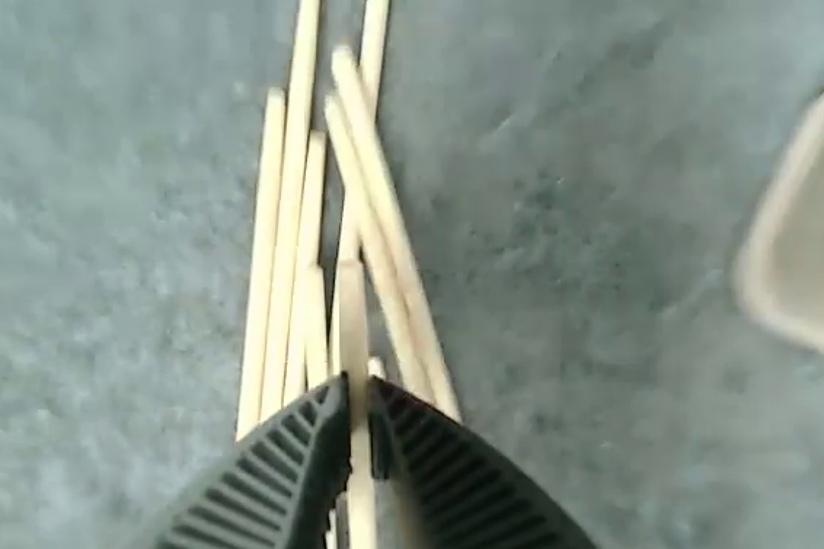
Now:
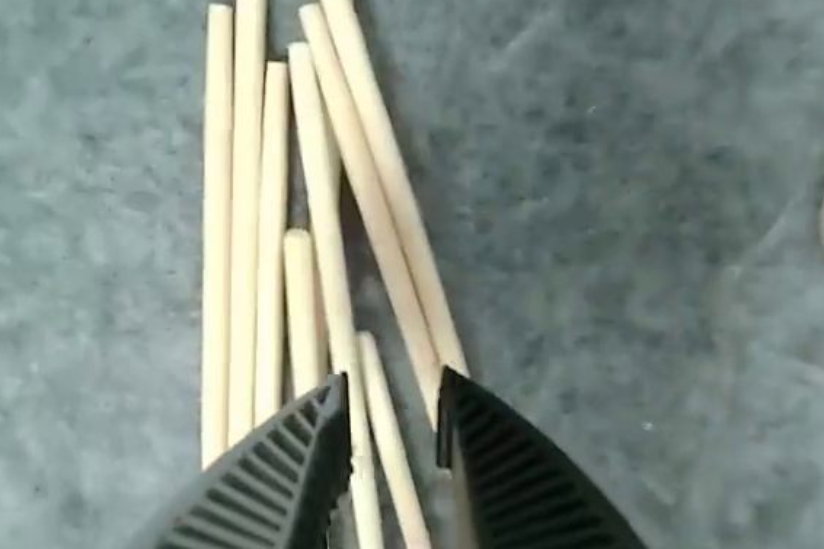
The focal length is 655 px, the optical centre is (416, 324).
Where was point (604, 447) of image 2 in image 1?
[569, 460]
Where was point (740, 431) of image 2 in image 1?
[681, 450]
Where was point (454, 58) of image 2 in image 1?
[452, 145]
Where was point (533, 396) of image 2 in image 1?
[508, 419]
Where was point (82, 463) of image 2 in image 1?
[130, 461]
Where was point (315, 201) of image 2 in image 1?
[339, 249]
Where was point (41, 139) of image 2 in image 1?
[125, 193]
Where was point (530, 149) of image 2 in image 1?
[509, 213]
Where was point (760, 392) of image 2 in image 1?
[696, 416]
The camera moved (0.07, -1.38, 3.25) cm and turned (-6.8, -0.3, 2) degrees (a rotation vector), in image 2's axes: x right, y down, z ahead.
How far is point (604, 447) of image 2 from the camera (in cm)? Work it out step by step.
Match in image 1: (569, 460)
Lens distortion: small
With the camera's turn undone = (569, 460) rotated by (6.8, 0.3, -2) degrees = (573, 375)
Shift in y = 375 - 447 = -72 px
Pixels from centre = 375 - 324 = 51 px
Depth = (focal length * move down - pixels from centre * move ahead) / shift = (655 * (-1.38) - 51 * 3.25) / (-72) = (-903.9 - 165.75) / (-72) = -1069.65 / (-72) = 14.9 cm
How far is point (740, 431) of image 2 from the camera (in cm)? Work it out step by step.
Match in image 1: (681, 450)
Lens distortion: small
With the camera's turn undone = (681, 450) rotated by (6.8, 0.3, -2) degrees = (684, 362)
Shift in y = 362 - 431 = -69 px
Pixels from centre = 362 - 324 = 38 px
Depth = (focal length * move down - pixels from centre * move ahead) / shift = (655 * (-1.38) - 38 * 3.25) / (-69) = (-903.9 - 123.5) / (-69) = -1027.4 / (-69) = 14.9 cm
